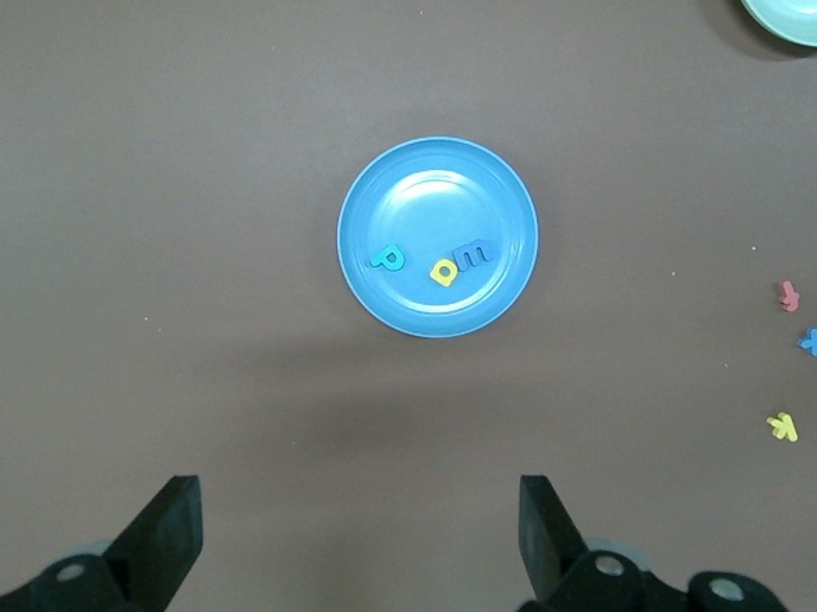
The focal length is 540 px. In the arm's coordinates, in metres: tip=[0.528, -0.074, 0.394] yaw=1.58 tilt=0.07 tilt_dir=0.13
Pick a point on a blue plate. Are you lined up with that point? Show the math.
Blue plate: pixel (439, 236)
Spot straight below the gripper: (382, 284)
Offset right in the image: about 0.058 m
Offset up in the image: about 0.047 m
Image right, in the arm's axes = (cos(yaw), sin(yaw)) = (cos(1.58), sin(1.58)) = (-0.009, 1.000)
Image up, in the arm's axes = (-sin(yaw), cos(yaw)) = (-1.000, -0.009)
Move = offset right * image right + offset up * image up = 0.058 * (-0.009, 1.000) + 0.047 * (-1.000, -0.009) = (-0.048, 0.058) m
Target = tip + move = (0.528, -0.074) + (-0.048, 0.058) = (0.480, -0.016) m
Distance to move = sqrt((-0.048)^2 + 0.058^2) = 0.075 m
Lined up (within 0.02 m)? 0.075 >= 0.02, so no
